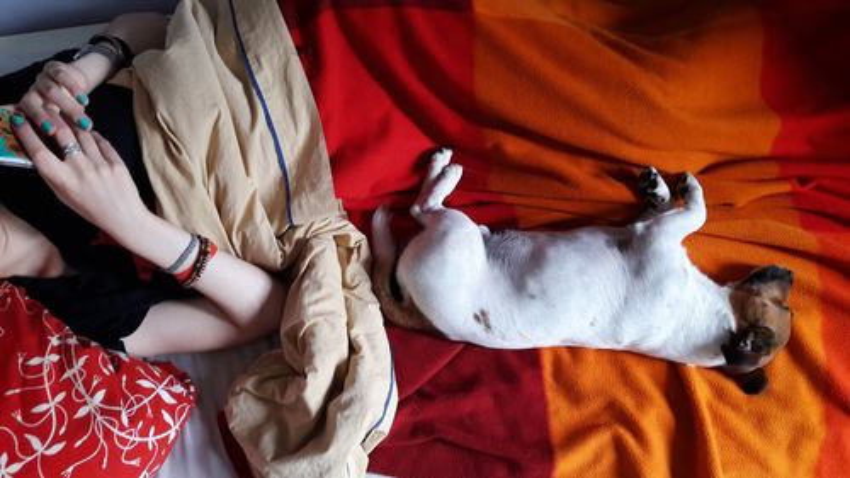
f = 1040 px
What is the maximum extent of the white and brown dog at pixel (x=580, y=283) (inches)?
Roughly 21.3 in at its longest.
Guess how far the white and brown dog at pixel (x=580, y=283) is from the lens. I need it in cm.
Around 134.0 cm.
